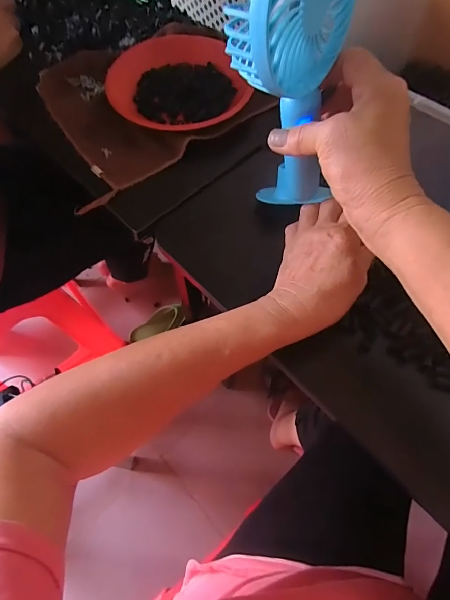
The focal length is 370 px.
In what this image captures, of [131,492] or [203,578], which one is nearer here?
[203,578]

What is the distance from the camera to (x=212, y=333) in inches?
11.34

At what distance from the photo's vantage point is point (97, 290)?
124.7 cm

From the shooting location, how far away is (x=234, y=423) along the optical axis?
1.034 metres

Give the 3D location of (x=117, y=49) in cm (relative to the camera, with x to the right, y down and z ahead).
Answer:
(-16.8, -39.1, 57.3)

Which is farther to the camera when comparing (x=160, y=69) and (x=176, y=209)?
(x=160, y=69)

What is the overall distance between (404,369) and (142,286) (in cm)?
102.5

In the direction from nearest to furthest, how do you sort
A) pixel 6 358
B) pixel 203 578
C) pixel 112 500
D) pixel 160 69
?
pixel 203 578
pixel 160 69
pixel 112 500
pixel 6 358

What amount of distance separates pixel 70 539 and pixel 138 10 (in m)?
1.114

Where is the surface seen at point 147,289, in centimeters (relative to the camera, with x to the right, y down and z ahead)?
(-26.4, -3.7, 125.2)

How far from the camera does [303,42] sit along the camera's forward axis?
0.763 ft

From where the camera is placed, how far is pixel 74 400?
0.259m

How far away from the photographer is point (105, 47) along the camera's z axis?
577mm

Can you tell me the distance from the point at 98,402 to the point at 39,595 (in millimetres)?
107

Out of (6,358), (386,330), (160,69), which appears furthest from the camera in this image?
(6,358)

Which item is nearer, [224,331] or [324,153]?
[324,153]

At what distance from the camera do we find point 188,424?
1.043 m

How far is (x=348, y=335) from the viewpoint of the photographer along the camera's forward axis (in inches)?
13.70

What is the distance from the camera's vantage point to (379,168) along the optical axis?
0.237 m

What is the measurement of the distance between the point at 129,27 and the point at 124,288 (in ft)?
2.539

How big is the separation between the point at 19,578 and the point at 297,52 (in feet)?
1.103

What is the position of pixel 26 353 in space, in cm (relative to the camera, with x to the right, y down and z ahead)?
(-74.0, 19.8, 136.6)

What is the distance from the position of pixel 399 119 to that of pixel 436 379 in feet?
0.711
